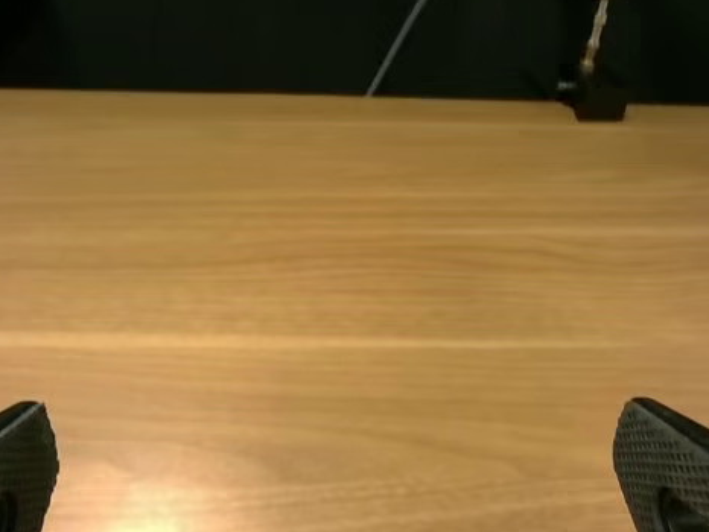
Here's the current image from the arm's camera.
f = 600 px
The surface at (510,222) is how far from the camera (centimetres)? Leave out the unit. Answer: 42.6
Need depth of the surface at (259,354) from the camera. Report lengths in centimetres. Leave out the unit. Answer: 31.1
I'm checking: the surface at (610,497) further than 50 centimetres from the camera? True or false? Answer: False
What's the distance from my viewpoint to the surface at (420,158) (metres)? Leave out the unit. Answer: 0.498
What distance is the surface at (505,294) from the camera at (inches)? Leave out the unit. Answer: 14.3
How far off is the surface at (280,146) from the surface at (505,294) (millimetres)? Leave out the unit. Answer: 240
